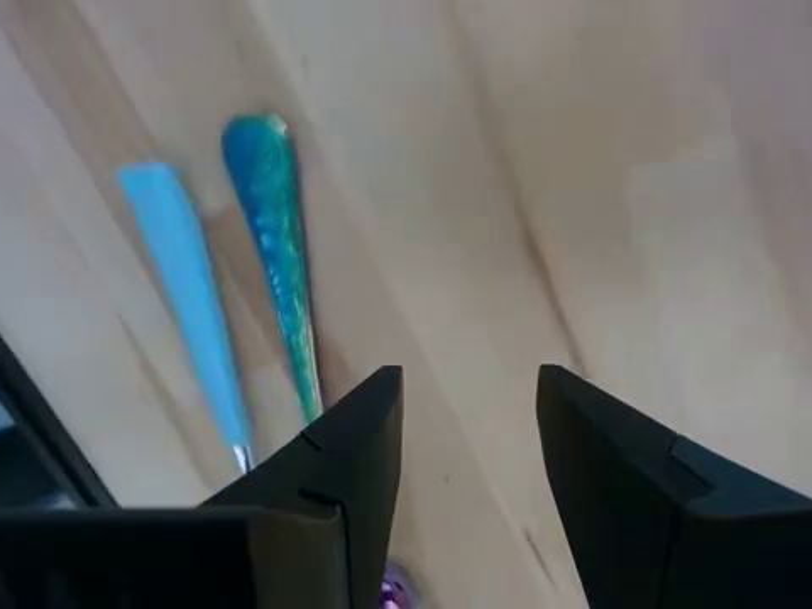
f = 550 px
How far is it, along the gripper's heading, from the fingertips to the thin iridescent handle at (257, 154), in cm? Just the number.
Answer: 5.1
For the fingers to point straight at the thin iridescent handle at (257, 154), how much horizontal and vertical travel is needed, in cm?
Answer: left by 5.5; up by 4.2
